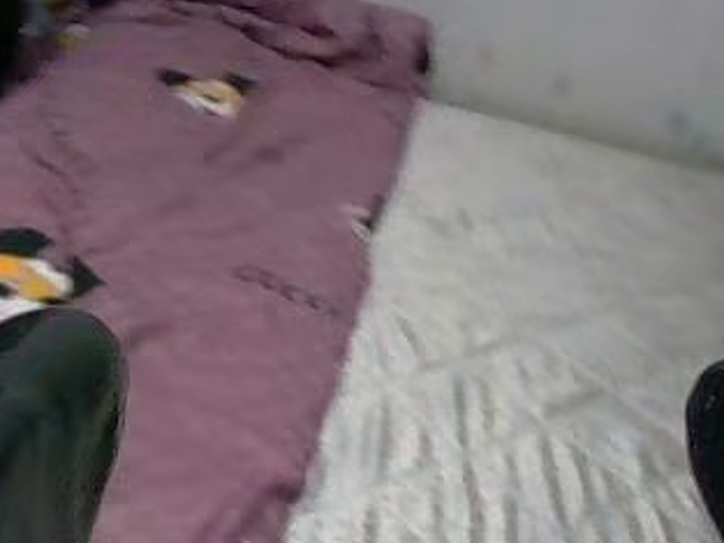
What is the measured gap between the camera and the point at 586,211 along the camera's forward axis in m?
1.182

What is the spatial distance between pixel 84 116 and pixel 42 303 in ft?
1.113

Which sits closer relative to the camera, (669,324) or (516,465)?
(516,465)

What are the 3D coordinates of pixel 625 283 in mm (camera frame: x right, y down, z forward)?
(287, 14, 1029)

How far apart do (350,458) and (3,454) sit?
0.620m

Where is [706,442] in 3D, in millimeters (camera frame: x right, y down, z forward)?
(37, 18, 99)

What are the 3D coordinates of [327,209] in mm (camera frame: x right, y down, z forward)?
(-36, -61, 946)

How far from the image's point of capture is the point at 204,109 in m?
1.096

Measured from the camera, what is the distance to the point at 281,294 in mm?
808

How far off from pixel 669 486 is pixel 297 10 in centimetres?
83.2

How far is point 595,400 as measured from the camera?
0.817 meters

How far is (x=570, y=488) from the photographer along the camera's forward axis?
2.316 ft

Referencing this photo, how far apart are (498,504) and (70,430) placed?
622mm

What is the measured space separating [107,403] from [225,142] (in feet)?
3.140

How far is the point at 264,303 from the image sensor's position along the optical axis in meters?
0.789

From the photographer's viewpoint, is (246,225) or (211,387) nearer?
(211,387)

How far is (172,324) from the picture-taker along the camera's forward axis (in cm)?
73.3

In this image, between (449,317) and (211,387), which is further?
(449,317)

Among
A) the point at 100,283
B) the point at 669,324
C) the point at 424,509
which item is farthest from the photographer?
the point at 669,324

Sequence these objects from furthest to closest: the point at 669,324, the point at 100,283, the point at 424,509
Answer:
the point at 669,324
the point at 100,283
the point at 424,509

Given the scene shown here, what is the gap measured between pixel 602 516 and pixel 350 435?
0.196 metres

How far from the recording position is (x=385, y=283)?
2.971 ft

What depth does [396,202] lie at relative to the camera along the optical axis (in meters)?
1.065
